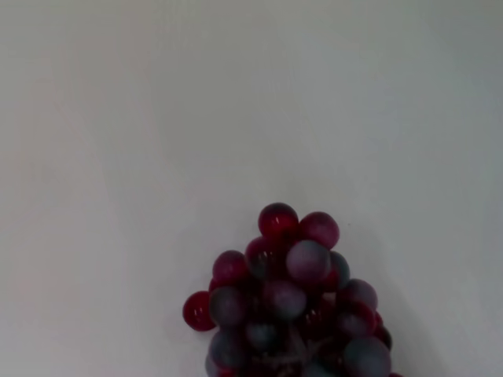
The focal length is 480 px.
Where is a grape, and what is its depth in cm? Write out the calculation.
Location: (196, 308)
Edge pixels: (193, 294), (201, 331)
Apparent size = sqrt((201 - 193)^2 + (331 - 294)^2) = 38 px
Physical size: about 2.0 cm
Distance = focal length * physical size / apparent size = 480 * 2.0 / 38 = 25.3 cm
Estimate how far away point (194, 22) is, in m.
0.335
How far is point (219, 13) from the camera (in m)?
0.338
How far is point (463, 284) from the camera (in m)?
0.281
